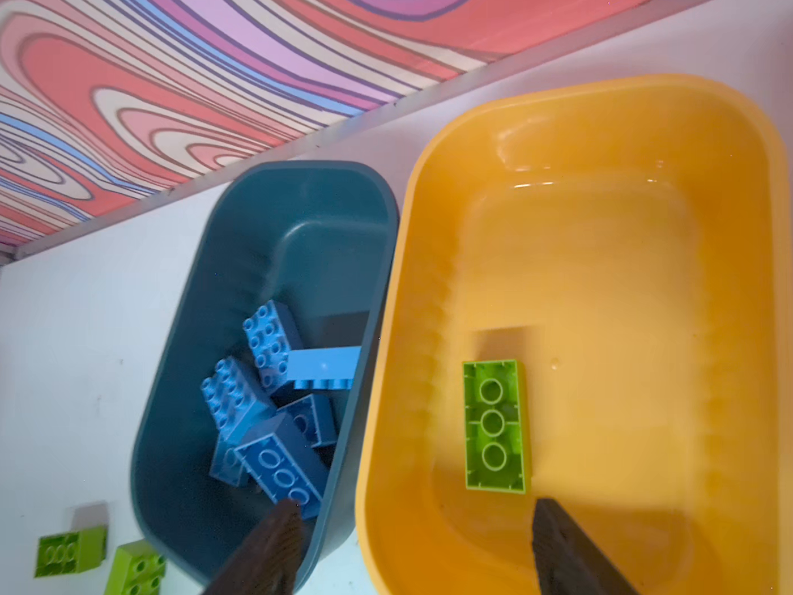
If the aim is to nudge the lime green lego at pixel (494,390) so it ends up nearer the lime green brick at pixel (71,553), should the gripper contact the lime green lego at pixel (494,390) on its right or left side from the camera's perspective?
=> right
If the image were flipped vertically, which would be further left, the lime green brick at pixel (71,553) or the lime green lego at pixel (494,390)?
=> the lime green brick
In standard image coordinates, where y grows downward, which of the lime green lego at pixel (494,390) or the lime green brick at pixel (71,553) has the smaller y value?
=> the lime green lego
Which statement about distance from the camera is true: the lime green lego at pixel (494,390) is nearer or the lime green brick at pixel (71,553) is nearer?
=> the lime green lego is nearer
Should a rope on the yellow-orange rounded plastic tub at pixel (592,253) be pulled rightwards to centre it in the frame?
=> no
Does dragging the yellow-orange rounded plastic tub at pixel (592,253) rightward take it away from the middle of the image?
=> yes
